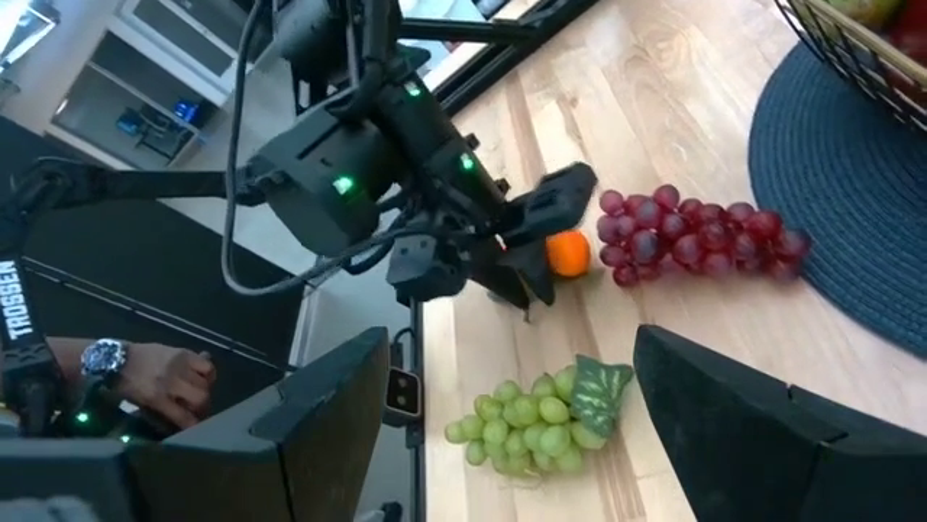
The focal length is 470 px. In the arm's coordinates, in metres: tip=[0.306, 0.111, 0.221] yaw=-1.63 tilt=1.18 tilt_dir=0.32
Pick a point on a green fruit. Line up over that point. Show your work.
Green fruit: at (555, 412)
Where the gripper would land: (778, 502)
Offset right in the image ≈ -0.098 m
Offset up in the image ≈ 0.058 m
Image right, in the arm's axes = (cos(yaw), sin(yaw)) = (cos(-1.63), sin(-1.63)) = (-0.059, -0.998)
Image up, in the arm's axes = (-sin(yaw), cos(yaw)) = (0.998, -0.059)
Move = offset right × image right + offset up × image up = -0.098 × (-0.059, -0.998) + 0.058 × (0.998, -0.059) = (0.064, 0.094) m
Target = tip + move = (0.306, 0.111) + (0.064, 0.094) = (0.370, 0.205) m
Length of the move = √(0.064² + 0.094²) = 0.114 m
Lined up before moving (within 0.02 m)? 0.114 ≥ 0.02, so no
